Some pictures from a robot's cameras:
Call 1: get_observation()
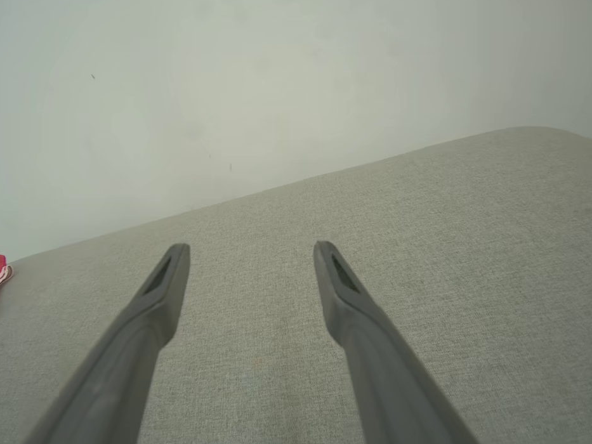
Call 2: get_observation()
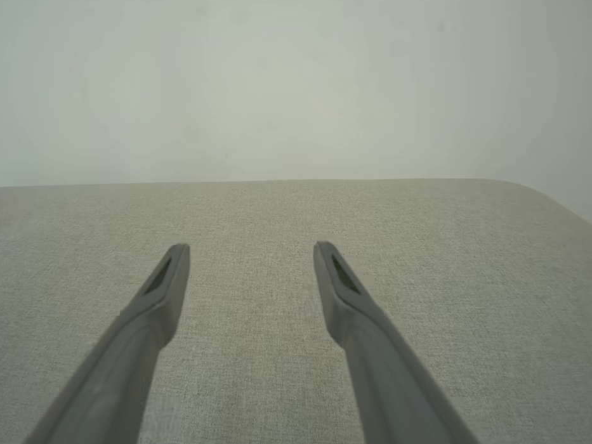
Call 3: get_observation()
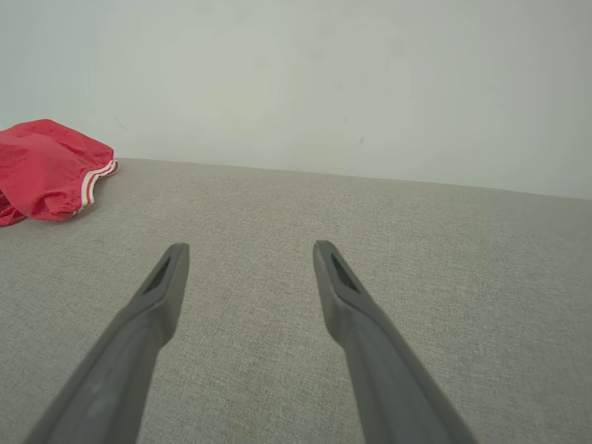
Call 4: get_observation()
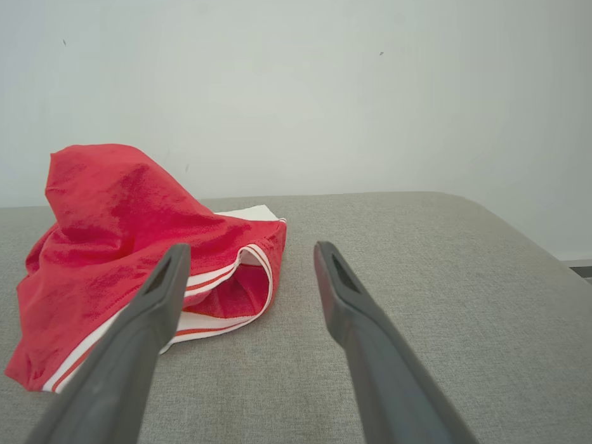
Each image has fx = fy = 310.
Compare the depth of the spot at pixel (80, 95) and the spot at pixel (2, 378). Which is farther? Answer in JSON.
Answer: {"answer": "spot at pixel (80, 95)"}
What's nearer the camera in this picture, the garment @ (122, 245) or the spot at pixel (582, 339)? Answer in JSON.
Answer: {"answer": "garment @ (122, 245)"}
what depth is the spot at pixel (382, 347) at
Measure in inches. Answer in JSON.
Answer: {"answer_in": 2.8}
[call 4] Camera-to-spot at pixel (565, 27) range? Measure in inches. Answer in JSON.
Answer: {"answer_in": 23.7}
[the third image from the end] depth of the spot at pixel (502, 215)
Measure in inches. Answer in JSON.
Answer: {"answer_in": 15.5}
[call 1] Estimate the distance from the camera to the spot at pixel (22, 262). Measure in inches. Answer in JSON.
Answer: {"answer_in": 19.8}
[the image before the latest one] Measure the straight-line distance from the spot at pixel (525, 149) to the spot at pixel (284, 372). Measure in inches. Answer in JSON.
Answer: {"answer_in": 21.8}
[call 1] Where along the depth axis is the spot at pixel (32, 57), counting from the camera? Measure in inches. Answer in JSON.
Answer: {"answer_in": 21.2}
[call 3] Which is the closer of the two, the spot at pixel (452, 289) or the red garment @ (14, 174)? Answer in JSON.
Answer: {"answer": "spot at pixel (452, 289)"}
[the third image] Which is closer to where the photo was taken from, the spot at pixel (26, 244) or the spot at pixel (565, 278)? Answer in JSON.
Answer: {"answer": "spot at pixel (565, 278)"}
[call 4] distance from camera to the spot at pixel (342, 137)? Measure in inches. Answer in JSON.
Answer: {"answer_in": 25.8}
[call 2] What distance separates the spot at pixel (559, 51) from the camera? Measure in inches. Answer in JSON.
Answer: {"answer_in": 22.5}
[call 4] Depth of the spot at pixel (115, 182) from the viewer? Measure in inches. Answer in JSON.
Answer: {"answer_in": 8.7}
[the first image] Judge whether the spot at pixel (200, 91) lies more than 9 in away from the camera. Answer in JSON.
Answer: {"answer": true}
